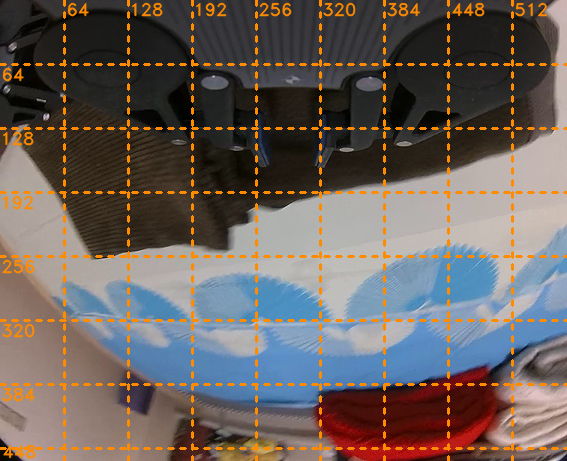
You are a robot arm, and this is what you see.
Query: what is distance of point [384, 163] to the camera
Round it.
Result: 0.22 meters
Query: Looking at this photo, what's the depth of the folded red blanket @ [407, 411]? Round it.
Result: 0.56 meters
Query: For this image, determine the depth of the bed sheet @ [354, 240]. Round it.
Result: 0.32 meters
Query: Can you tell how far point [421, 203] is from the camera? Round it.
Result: 0.27 meters
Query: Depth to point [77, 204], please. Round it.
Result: 0.27 meters
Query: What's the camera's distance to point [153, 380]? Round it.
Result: 0.98 meters
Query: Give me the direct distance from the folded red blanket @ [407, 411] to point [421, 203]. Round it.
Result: 0.66 meters
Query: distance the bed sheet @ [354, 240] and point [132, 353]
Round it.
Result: 0.98 meters
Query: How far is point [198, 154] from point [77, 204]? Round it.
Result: 0.22 meters
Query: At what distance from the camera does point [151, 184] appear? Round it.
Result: 0.23 meters
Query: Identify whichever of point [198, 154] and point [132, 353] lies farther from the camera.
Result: Point [132, 353]
